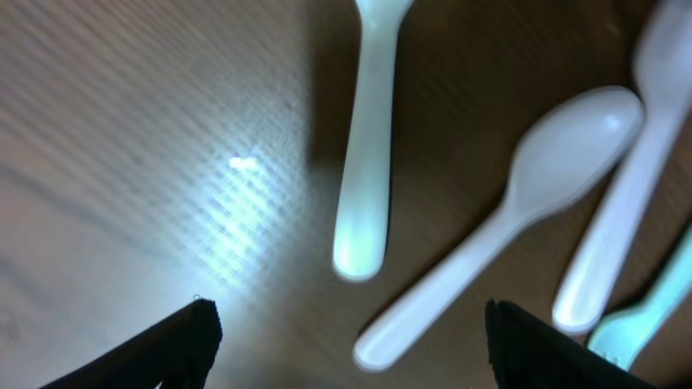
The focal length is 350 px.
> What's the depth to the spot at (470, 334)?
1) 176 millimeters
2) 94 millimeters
1
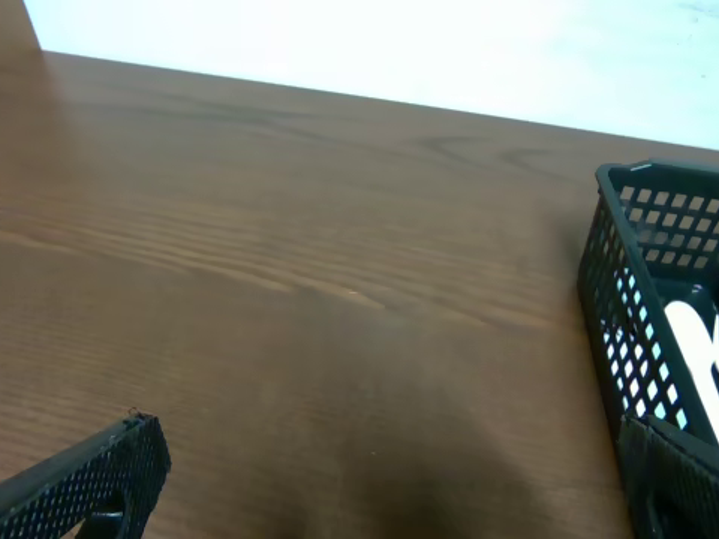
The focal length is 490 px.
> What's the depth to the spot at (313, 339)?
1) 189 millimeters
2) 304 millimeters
2
